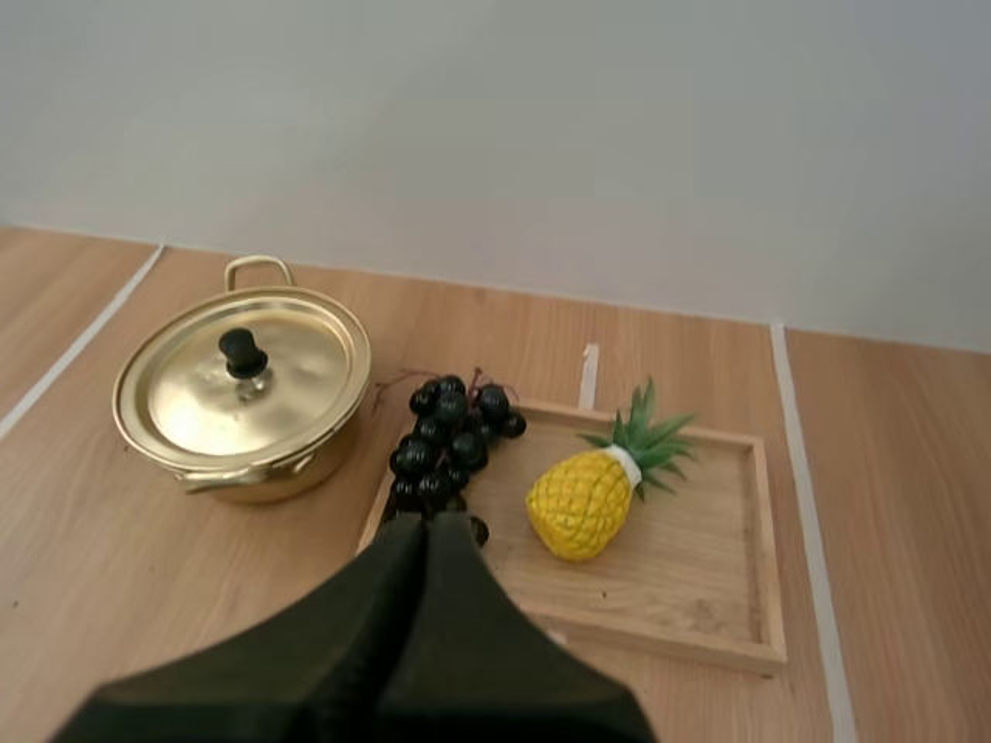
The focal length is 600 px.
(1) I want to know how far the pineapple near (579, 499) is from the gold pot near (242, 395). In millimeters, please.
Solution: Roughly 230 millimeters in a straight line.
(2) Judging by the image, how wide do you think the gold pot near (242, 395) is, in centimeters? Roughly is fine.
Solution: Probably around 17 centimeters.
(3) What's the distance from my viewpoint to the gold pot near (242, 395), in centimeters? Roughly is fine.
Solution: Close to 40 centimeters.
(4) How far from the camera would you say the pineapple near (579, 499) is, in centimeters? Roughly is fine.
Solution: Looks like 36 centimeters.
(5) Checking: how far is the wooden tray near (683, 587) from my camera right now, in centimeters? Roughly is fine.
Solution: I'd say 38 centimeters.
